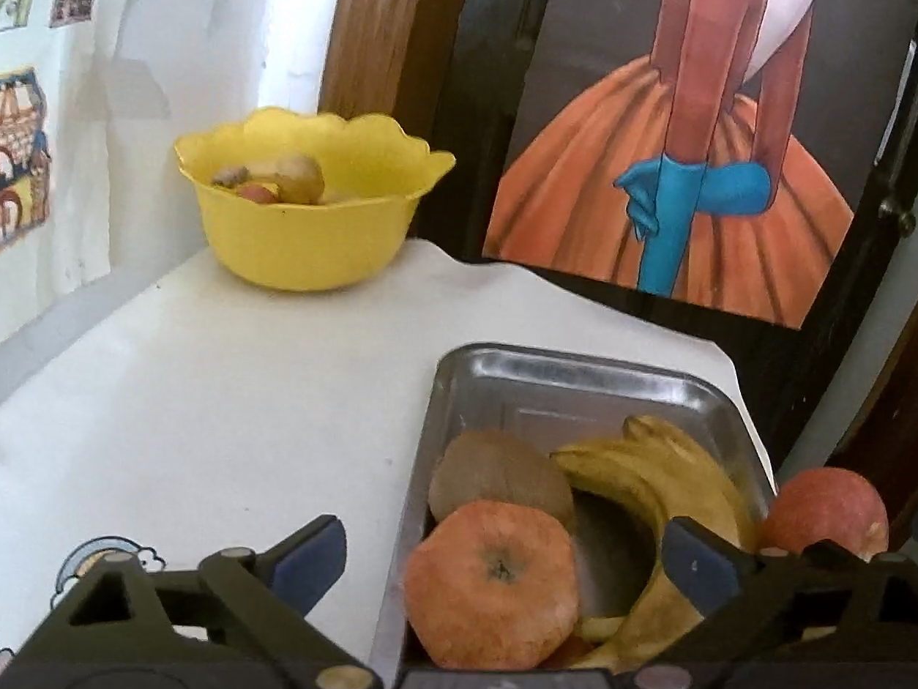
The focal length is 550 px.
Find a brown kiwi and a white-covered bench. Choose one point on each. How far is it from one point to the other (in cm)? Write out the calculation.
Brown kiwi: at (501, 474), depth ≈ 23.1 cm
White-covered bench: at (209, 411), depth ≈ 27.6 cm
Offset across the image ≈ 16.8 cm
Depth offset = 27.6 - 23.1 = 4.5 cm
Straight-line distance = √(offset across the image² + depth offset²) = √(16.8² + 4.5²) = 17.4 cm
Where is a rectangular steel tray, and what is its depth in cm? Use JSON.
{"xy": [575, 370], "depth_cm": 37.7}
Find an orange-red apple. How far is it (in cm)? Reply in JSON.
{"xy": [492, 584], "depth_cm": 17.3}
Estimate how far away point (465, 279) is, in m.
0.487
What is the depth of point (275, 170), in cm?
31.8
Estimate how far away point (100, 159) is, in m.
0.267
